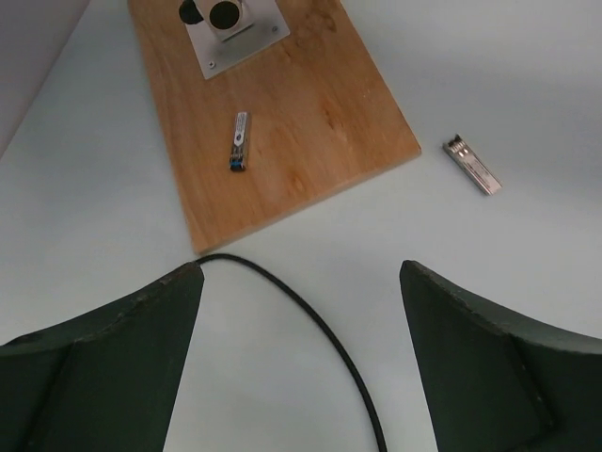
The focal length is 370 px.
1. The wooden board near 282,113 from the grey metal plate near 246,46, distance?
approx. 0.091 m
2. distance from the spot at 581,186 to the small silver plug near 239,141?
approx. 0.286 m
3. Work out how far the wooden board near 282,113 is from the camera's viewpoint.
approx. 0.349 m
